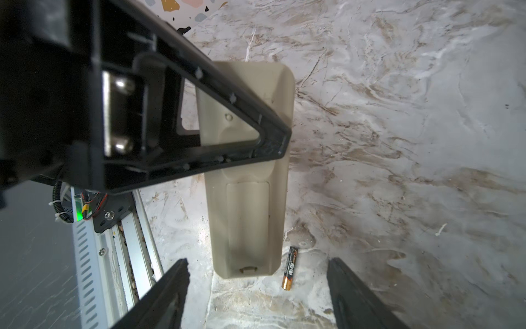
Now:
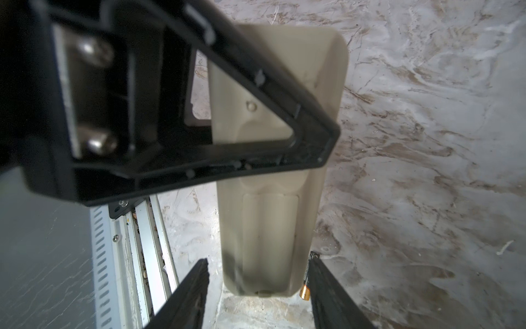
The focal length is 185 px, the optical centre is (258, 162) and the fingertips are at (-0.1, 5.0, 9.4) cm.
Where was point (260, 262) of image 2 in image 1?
[243, 240]
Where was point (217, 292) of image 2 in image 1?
[206, 293]
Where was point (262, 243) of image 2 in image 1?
[244, 224]
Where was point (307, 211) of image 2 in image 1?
[276, 195]
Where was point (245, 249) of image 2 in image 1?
[230, 228]
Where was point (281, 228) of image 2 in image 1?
[258, 210]
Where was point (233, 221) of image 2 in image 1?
[219, 207]
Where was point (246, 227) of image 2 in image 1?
[230, 211]
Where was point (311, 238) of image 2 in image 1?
[283, 226]
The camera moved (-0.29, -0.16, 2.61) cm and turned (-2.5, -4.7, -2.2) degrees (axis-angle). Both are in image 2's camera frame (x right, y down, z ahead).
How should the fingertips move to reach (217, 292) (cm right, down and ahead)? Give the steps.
In image 1: (206, 293)
Lens distortion: small
Corrected for the turn = (206, 293) rotated by (2.5, 4.7, 2.2) degrees = (219, 277)
Parallax in y = 277 − 292 = -15 px
Pixels from centre = 277 − 162 = 115 px
Depth = (focal length × move down − pixels from centre × move ahead) / parallax = (185 × (-0.16) − 115 × 2.61) / (-15) = (-29.6 − 300.15) / (-15) = -329.75 / (-15) = 22.0 cm
Right of the camera ≈ -4.9 cm
Down from the camera ≈ 14.5 cm
Offset = (right, down, depth) − fingertips = (-4.9, 14.5, 22.0) − (-0.1, 5.0, 9.4) = (-4.8, 9.5, 12.6) cm
Is that point where the fingertips would close? no
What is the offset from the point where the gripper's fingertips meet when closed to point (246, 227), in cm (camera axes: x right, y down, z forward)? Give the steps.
In image 1: (230, 211)
Lens distortion: small, but non-square pixels can throw off triangulation
Estimated depth ≈ 8.4 cm
Right of the camera ≈ -0.6 cm
Down from the camera ≈ 2.8 cm
Offset = (right, down, depth) − fingertips = (-0.6, 2.8, 8.4) − (-0.1, 5.0, 9.4) = (-0.5, -2.2, -1.0) cm
Is that point where the fingertips would close? no
